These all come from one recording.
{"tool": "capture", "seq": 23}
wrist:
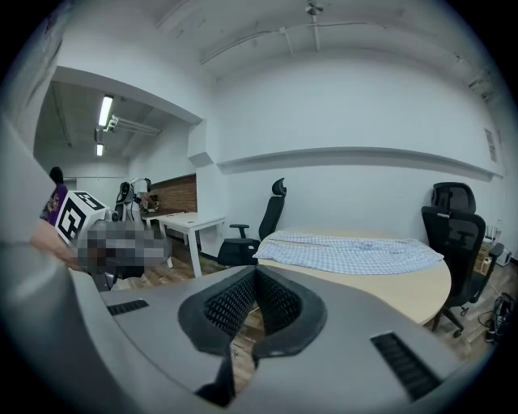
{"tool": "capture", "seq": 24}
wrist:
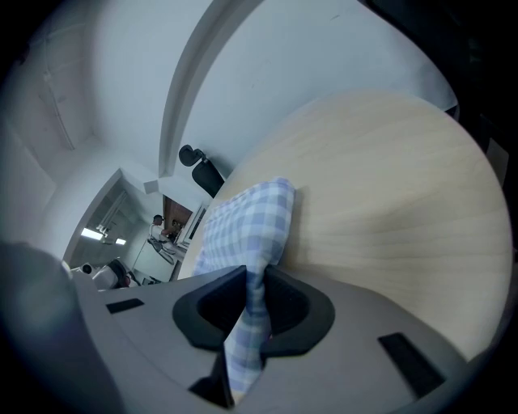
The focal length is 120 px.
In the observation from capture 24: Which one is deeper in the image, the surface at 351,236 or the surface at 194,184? The surface at 194,184.
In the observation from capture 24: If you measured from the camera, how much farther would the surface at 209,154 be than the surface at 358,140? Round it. 1.1 m.
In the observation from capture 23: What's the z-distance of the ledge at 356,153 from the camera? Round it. 1.1 m.
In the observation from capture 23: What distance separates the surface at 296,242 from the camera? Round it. 0.7 m.
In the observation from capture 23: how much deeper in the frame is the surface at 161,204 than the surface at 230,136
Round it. 1.2 m.
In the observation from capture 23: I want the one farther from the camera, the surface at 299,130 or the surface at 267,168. The surface at 267,168.
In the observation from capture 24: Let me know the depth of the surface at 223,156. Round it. 1.2 m.
